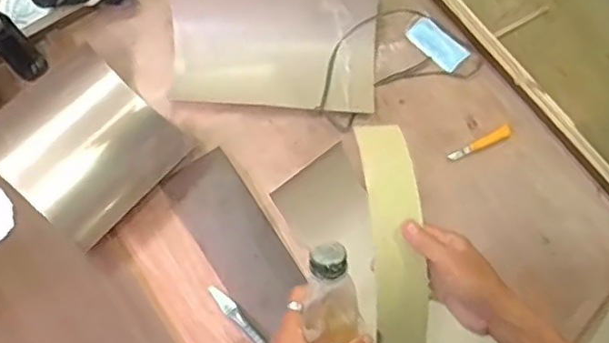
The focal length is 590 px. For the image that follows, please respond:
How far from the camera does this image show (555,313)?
1.52 m

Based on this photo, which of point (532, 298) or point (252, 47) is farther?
point (252, 47)

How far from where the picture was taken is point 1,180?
159.1 cm

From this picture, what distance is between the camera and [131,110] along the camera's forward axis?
1681 millimetres

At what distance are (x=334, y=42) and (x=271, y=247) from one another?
2.021 feet

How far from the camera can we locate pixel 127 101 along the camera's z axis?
169.5 centimetres

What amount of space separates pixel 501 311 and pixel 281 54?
125.6 cm

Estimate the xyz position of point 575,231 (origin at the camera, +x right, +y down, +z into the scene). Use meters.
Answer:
(0.717, 0.159, 1.524)

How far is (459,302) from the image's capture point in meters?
0.56

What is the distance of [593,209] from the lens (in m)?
1.51

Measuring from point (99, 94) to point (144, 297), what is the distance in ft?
1.93

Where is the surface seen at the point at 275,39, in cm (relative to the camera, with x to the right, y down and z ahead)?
(-8.0, -37.0, 166.3)

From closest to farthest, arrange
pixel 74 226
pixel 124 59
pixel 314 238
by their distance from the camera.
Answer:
1. pixel 314 238
2. pixel 74 226
3. pixel 124 59

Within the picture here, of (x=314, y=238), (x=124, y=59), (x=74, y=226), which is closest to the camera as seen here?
(x=314, y=238)

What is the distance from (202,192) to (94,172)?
0.30 meters

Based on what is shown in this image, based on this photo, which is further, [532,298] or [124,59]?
[124,59]

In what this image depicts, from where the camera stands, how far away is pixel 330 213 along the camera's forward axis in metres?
1.39

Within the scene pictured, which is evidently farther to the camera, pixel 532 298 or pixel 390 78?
pixel 390 78

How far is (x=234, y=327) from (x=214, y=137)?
51.7 centimetres

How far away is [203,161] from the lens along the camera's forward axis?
1.63 m

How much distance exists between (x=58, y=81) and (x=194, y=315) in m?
0.75

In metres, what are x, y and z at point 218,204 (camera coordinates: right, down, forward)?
(-0.233, 0.089, 1.602)

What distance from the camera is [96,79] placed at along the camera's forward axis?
1.70 metres
